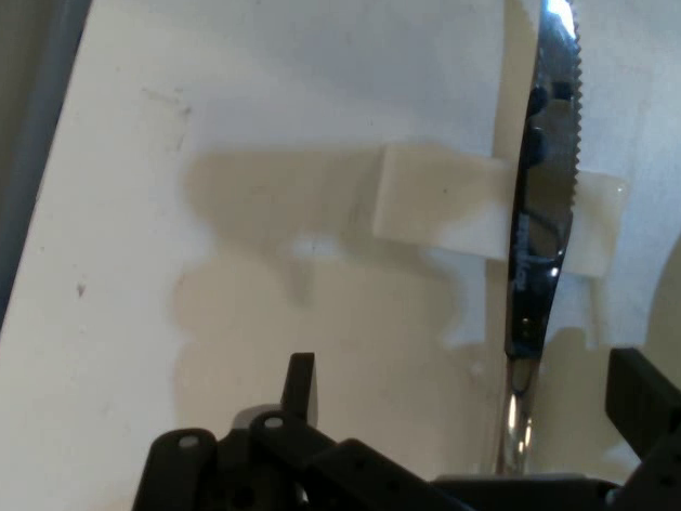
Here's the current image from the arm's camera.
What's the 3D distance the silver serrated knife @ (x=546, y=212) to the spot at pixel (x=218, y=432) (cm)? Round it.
Roughly 14 centimetres
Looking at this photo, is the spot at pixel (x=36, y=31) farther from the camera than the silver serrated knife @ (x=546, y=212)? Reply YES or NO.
YES
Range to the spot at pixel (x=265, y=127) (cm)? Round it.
Roughly 23 centimetres
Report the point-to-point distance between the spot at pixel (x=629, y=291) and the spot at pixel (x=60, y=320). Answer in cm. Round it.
Roughly 21 centimetres
